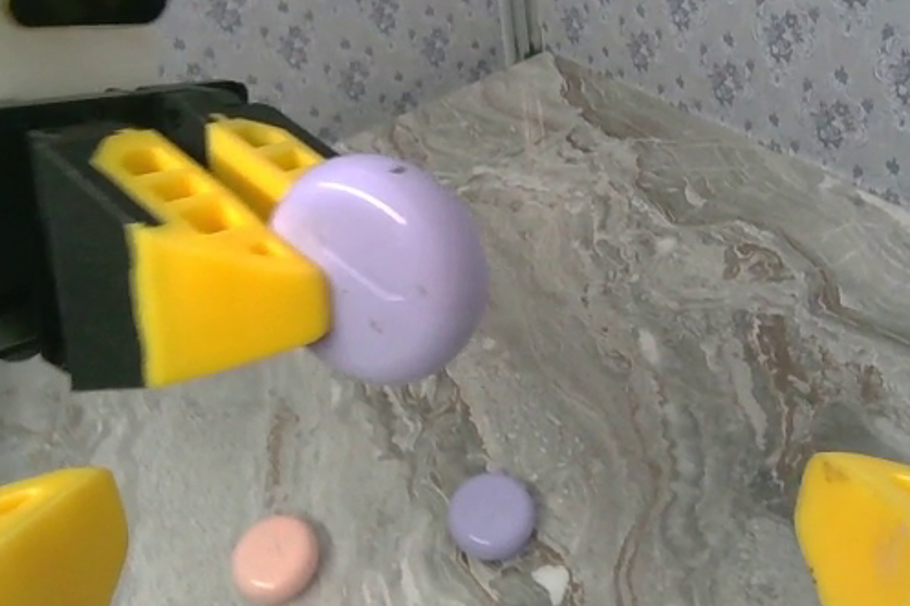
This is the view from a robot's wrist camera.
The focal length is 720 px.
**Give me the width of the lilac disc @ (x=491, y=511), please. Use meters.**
0.050 meters.

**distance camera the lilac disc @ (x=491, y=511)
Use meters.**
0.400 meters.

